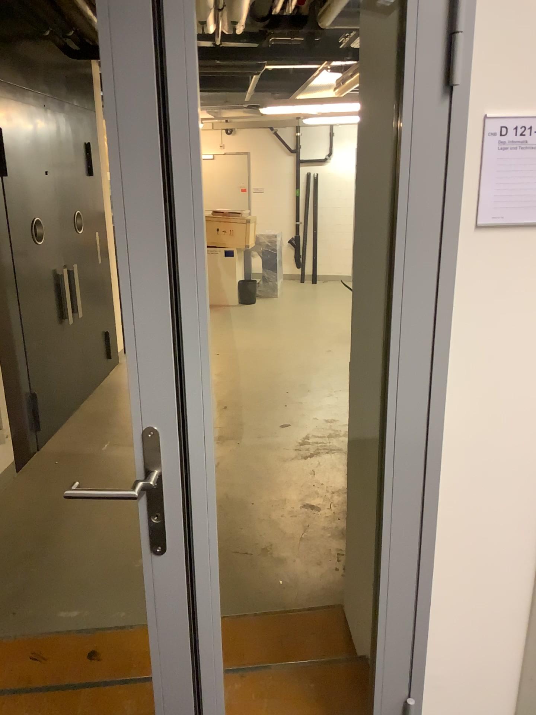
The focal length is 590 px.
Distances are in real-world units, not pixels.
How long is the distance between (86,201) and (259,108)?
3.47ft

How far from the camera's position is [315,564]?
3.01 m

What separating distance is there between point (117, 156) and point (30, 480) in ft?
11.1

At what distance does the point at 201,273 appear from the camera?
1243 mm

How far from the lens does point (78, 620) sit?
262cm

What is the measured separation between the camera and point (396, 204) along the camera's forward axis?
1188 mm

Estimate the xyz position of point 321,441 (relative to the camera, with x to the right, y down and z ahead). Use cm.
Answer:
(39, 65, 422)

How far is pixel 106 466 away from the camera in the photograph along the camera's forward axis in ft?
13.2

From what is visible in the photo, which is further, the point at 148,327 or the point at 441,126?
the point at 441,126

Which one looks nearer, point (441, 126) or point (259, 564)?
point (441, 126)

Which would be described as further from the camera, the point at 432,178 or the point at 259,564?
the point at 259,564

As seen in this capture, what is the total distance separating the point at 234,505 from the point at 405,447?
2.43m

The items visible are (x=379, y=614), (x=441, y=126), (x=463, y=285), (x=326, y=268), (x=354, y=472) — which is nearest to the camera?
(x=441, y=126)

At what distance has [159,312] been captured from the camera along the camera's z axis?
3.55 feet

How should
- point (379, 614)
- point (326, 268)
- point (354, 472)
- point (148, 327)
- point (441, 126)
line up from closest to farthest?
point (148, 327) → point (441, 126) → point (379, 614) → point (354, 472) → point (326, 268)

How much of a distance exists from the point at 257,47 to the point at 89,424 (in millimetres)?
2336

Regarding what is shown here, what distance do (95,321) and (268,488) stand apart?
1.50 m

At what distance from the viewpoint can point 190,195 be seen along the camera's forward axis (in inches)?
45.6

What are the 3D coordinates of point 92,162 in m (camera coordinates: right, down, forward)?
(-0.93, -0.99, 3.14)

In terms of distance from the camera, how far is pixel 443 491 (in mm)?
1413

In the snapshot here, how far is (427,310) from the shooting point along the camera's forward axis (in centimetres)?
128

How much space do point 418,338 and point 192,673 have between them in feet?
2.95

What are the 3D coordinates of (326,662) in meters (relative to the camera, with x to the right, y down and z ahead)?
(0.21, 1.12, 2.12)
